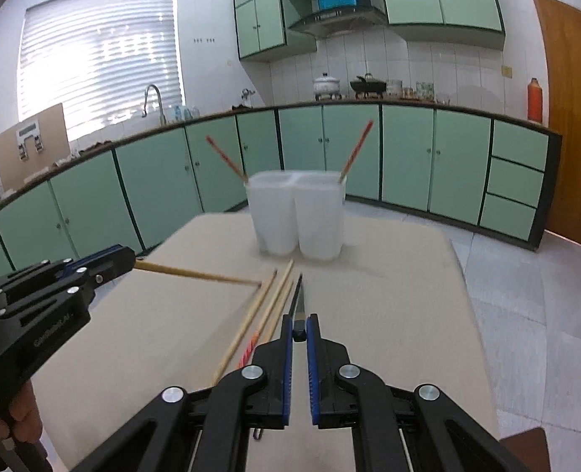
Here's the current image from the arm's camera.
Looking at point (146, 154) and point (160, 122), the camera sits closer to point (146, 154).
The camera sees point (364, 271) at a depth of 0.36 m.
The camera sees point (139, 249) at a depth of 1.47 m.
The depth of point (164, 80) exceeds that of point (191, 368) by 1.47 m.
